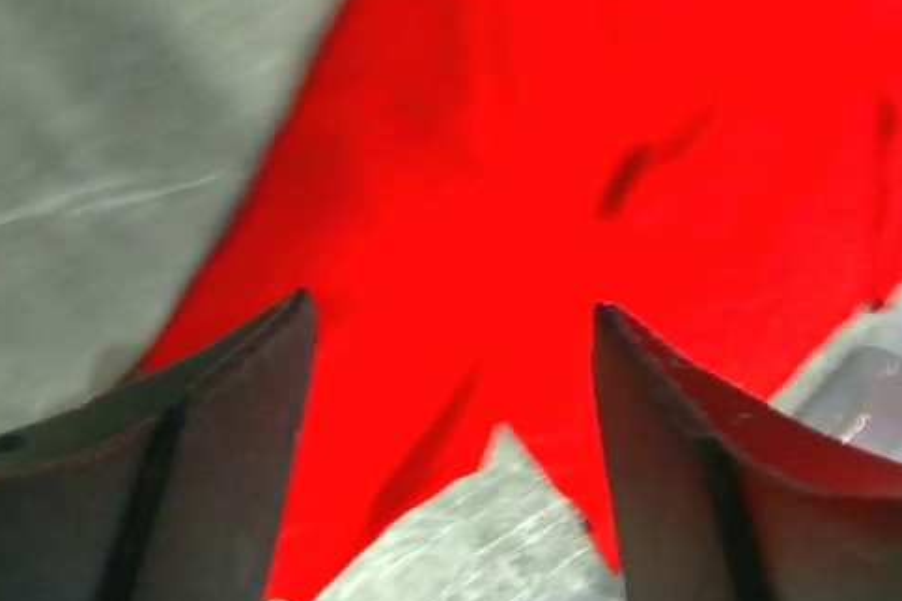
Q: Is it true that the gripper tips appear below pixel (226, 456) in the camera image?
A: no
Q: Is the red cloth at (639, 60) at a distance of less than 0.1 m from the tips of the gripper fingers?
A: no
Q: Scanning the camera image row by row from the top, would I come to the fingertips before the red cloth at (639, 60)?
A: no
